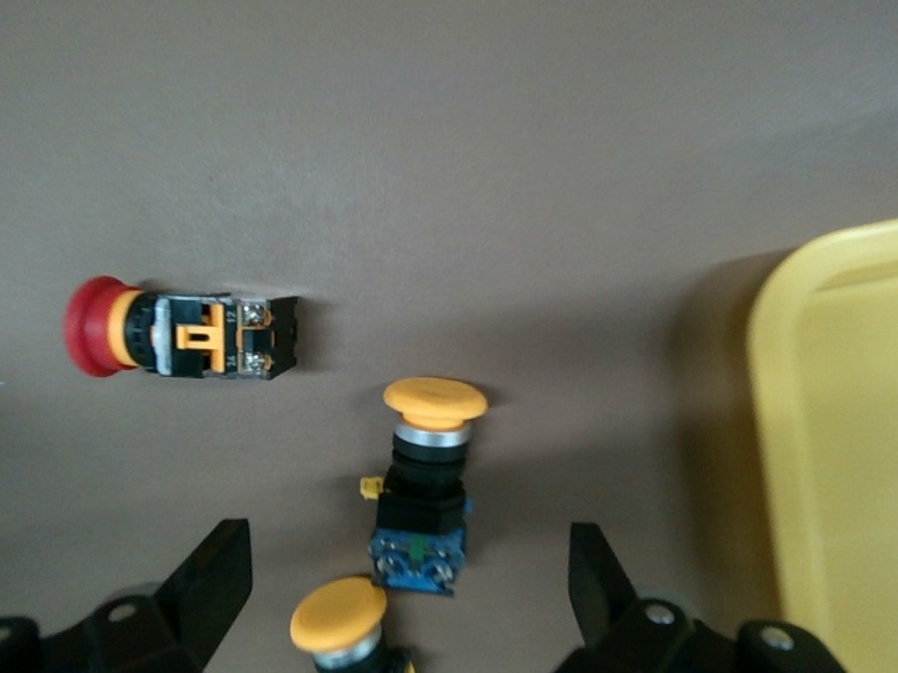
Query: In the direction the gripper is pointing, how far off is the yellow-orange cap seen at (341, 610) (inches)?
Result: 1.4
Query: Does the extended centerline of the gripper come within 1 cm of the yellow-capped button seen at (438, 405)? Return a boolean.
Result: false
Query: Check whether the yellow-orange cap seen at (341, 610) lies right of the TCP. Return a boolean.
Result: false
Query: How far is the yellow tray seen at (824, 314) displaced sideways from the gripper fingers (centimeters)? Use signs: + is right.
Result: 15.6
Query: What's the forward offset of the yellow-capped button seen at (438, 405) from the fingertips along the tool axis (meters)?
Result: 0.032
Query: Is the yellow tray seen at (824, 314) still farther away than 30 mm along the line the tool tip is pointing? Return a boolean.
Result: true
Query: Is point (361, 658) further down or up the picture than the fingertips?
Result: down
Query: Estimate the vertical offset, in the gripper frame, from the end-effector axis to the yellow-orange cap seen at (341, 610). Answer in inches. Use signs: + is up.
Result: -1.9
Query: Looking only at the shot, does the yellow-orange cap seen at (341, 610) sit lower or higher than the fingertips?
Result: lower
